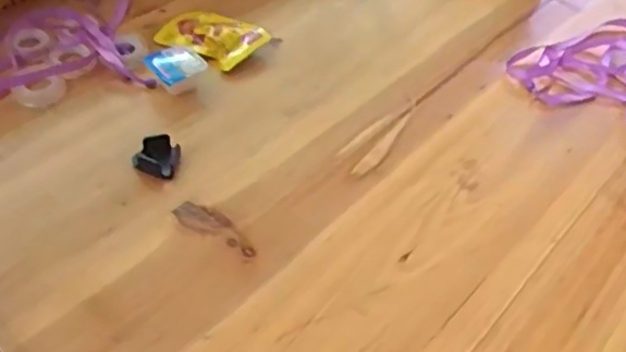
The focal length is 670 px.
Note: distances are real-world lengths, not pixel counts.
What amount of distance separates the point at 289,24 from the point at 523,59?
0.822ft

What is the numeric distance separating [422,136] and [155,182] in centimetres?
24.0

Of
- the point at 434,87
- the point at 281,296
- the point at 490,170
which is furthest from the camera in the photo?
the point at 434,87

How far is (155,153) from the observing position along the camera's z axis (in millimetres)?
563

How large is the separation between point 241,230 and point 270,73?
20.7 cm

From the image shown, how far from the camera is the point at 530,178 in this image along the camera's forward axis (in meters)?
0.580

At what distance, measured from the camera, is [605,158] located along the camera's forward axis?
0.603m

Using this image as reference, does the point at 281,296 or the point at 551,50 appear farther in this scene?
the point at 551,50

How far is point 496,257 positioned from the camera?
517 mm

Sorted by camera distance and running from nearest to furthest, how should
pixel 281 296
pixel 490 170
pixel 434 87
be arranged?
1. pixel 281 296
2. pixel 490 170
3. pixel 434 87

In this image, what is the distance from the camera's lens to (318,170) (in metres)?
0.576

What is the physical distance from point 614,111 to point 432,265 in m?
0.281

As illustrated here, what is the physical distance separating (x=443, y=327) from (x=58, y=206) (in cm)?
31.7

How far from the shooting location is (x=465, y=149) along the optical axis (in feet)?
1.975

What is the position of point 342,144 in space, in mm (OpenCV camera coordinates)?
(26, -28, 599)

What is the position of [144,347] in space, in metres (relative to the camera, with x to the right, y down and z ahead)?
(-0.114, 0.115, 0.451)

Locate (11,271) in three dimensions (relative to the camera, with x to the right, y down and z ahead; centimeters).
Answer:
(-22.6, 7.2, 50.0)

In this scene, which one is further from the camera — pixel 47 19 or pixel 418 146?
pixel 47 19

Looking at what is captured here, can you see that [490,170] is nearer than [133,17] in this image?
Yes

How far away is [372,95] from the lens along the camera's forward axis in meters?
0.649

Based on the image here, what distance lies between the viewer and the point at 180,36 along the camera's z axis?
687 mm

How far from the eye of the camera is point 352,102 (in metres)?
0.641

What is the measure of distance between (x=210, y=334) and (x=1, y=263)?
180 millimetres
